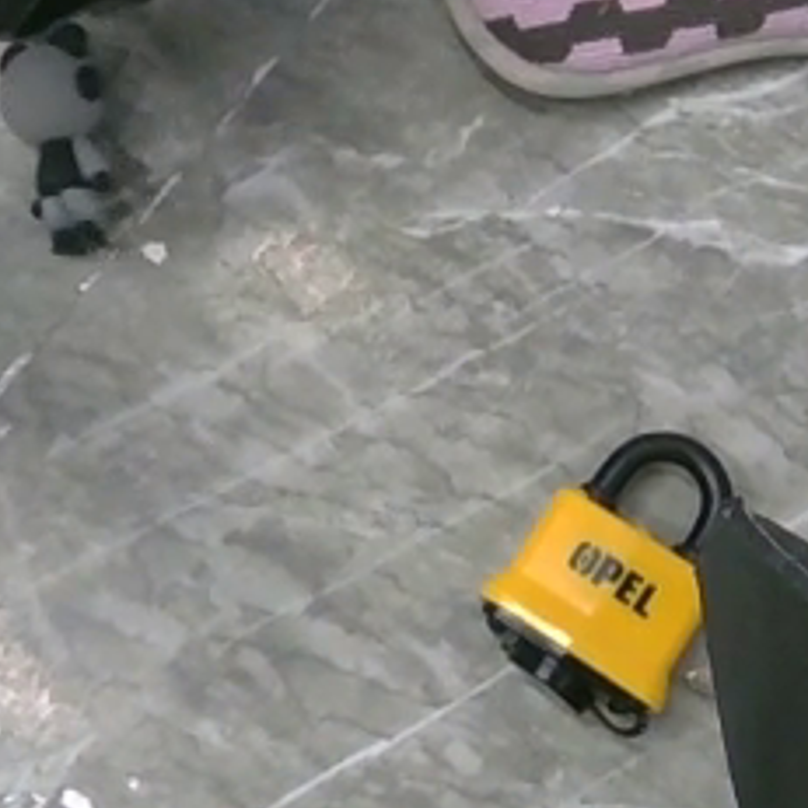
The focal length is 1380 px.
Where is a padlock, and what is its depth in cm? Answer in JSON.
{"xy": [596, 606], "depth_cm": 31.7}
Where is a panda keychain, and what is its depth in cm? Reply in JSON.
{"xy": [54, 82], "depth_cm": 35.5}
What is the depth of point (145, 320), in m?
0.362
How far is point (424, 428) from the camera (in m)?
0.353
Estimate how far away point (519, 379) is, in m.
0.353
